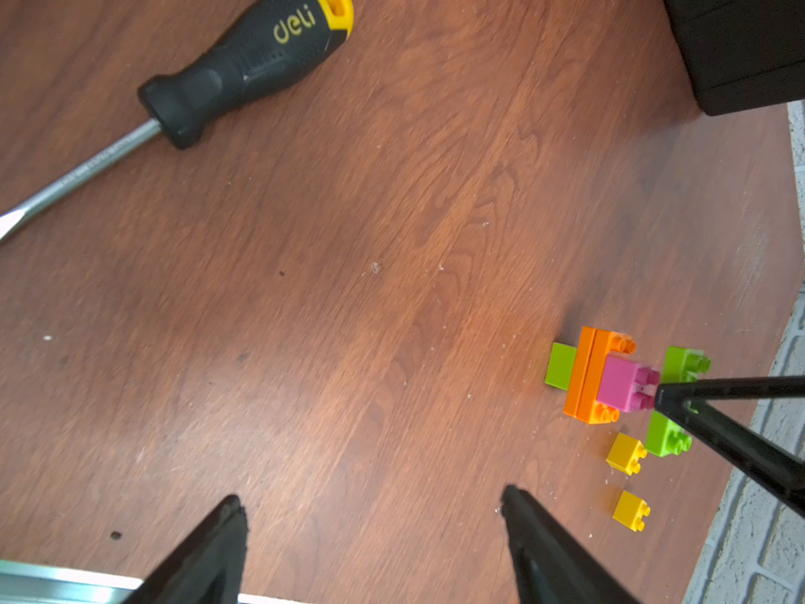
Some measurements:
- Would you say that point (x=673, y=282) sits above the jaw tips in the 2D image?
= yes
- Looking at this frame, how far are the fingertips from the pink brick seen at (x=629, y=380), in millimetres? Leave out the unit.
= 217
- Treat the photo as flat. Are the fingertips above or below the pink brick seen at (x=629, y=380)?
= below
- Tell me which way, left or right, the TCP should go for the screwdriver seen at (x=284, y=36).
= left
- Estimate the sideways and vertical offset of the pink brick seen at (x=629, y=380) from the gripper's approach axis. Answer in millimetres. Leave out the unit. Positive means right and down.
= 170, 57
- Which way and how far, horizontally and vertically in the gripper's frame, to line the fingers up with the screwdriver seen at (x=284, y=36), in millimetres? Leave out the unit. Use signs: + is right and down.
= -36, -115
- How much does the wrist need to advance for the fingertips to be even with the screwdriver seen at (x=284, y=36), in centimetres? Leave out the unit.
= 9.1
